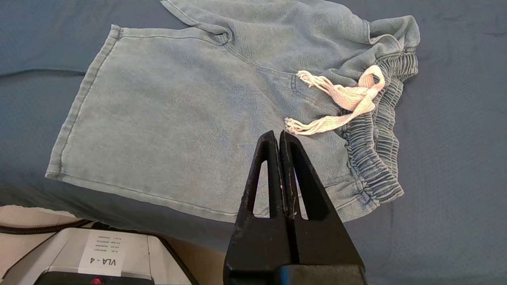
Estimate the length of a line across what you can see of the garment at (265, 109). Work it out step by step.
Physical size: about 43.9 cm
Edge pixels: (80, 88), (393, 124)
Apparent size = sqrt((393 - 80)^2 + (124 - 88)^2) = 315 px
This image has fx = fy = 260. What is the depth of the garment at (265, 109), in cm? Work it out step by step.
Depth = focal length * physical size / apparent size = 260 * 43.9 / 315 = 36.2 cm
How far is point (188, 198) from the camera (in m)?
0.323
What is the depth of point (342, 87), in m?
0.336
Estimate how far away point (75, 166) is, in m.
0.335
